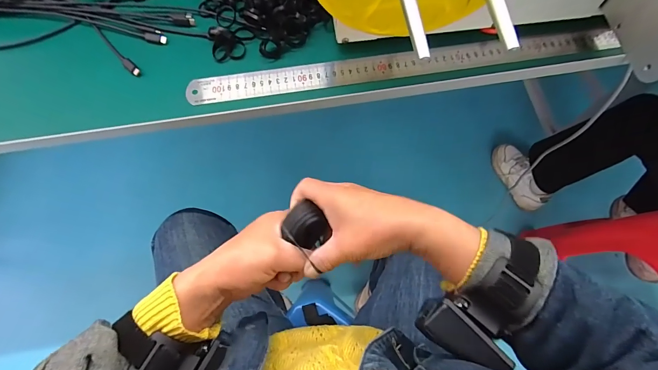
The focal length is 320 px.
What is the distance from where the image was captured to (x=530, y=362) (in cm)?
24.5

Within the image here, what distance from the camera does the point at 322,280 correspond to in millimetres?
1054

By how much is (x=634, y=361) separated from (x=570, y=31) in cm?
39.9

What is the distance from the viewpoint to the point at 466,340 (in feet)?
0.776

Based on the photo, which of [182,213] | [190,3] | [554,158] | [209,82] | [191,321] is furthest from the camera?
[554,158]

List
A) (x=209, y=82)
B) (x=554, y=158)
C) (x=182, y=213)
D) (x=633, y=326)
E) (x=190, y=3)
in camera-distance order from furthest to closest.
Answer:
(x=554, y=158) > (x=182, y=213) > (x=190, y=3) > (x=209, y=82) > (x=633, y=326)

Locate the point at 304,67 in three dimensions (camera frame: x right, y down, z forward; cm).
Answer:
(-3.1, -14.8, 40.2)

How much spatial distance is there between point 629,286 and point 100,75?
1.418m

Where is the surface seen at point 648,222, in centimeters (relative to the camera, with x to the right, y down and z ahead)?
(71.8, 8.5, 72.1)

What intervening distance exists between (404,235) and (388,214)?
0.020 m

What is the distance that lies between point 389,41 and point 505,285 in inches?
12.28

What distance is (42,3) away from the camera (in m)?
0.444

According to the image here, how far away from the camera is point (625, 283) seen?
97.5cm

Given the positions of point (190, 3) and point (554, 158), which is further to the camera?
point (554, 158)

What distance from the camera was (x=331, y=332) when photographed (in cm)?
32.1

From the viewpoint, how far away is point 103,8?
0.438 metres

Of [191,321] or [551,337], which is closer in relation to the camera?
[551,337]

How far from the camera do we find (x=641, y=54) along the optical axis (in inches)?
13.82

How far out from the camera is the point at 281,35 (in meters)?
0.401

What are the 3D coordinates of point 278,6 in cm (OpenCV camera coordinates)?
(-6.3, -22.2, 39.6)

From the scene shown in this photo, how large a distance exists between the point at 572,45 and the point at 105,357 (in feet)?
1.918

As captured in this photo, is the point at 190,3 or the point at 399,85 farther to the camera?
the point at 190,3

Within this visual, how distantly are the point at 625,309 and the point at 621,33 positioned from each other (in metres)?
0.332
